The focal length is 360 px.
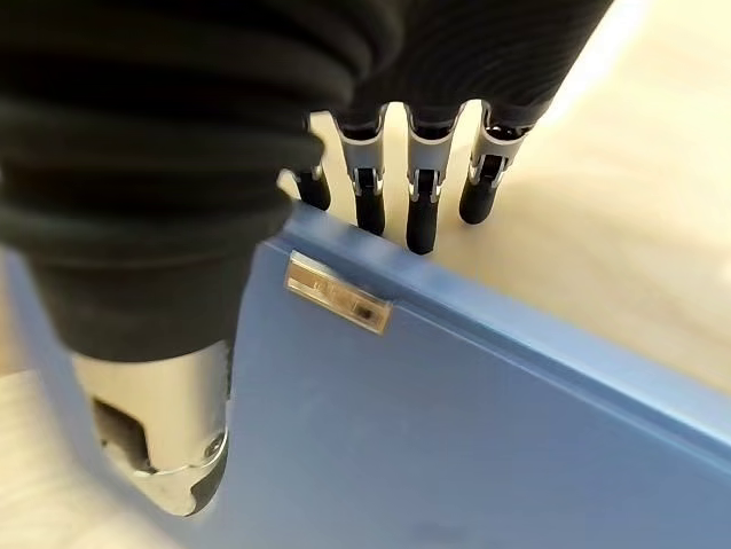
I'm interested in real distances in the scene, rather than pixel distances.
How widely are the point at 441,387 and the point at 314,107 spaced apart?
0.114 meters

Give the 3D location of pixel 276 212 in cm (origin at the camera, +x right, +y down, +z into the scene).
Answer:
(-1.6, -1.1, 6.4)

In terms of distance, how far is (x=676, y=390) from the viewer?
12.4cm

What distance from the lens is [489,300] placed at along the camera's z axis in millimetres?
134

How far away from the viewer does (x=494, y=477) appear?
143 millimetres

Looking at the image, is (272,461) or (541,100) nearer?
(541,100)

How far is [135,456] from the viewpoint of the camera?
0.238ft

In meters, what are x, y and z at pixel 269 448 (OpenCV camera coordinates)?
(-0.049, 0.089, 0.178)

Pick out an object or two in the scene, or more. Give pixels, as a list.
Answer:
- small clear label pocket (337,292)
- flat blue folder (457,434)

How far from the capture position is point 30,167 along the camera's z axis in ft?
0.135

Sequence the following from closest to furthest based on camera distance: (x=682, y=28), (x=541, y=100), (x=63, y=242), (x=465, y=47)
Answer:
(x=63, y=242) < (x=465, y=47) < (x=541, y=100) < (x=682, y=28)

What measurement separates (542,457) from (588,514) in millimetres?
27

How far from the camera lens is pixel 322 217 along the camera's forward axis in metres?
0.142

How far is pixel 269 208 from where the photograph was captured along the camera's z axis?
61mm

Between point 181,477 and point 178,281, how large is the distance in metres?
0.058

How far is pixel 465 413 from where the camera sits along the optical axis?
0.461 feet

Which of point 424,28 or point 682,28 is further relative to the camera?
point 682,28
